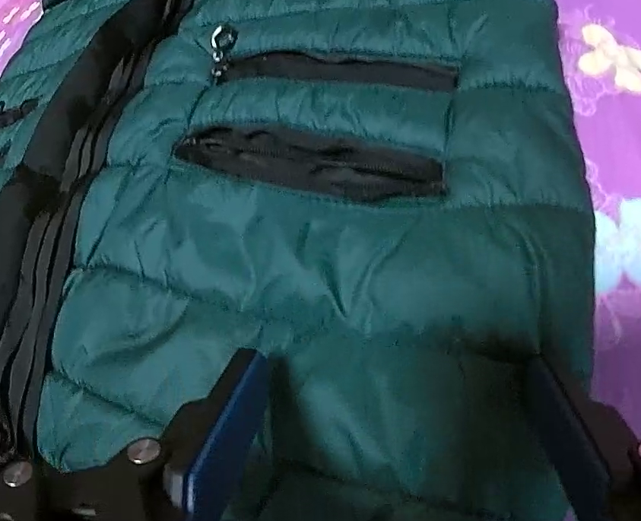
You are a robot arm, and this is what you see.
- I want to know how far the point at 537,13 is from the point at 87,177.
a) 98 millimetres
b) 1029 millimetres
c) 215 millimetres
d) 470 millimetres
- c
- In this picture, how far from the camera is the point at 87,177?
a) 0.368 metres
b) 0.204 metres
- b
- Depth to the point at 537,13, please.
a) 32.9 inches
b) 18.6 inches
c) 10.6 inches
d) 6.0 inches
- d
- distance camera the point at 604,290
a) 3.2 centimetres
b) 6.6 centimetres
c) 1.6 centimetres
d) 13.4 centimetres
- d
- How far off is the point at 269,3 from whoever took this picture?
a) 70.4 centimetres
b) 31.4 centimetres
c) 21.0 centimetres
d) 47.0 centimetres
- c
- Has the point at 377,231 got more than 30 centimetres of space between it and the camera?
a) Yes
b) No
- b
